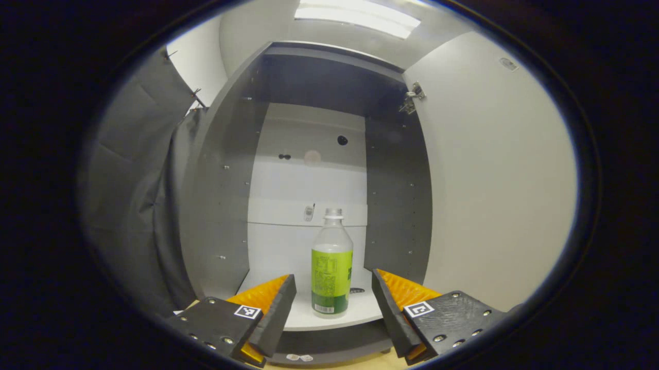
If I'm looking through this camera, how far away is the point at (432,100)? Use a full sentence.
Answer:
Seen from the camera, the point at (432,100) lies at a depth of 0.229 m.
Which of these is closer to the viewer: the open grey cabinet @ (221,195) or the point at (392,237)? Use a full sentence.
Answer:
Of the open grey cabinet @ (221,195) and the point at (392,237), the shallower in depth is the open grey cabinet @ (221,195).
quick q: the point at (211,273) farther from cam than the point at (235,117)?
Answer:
No
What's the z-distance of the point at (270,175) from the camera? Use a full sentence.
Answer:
The range from the camera to the point at (270,175) is 0.428 m.
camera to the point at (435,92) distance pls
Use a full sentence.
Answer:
The point at (435,92) has a depth from the camera of 0.215 m.
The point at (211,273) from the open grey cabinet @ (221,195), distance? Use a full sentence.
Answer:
In the real scene, the point at (211,273) and the open grey cabinet @ (221,195) are separated by 0.135 m, point to point.
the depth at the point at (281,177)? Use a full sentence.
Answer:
Looking through the camera, the point at (281,177) is about 0.437 m away.
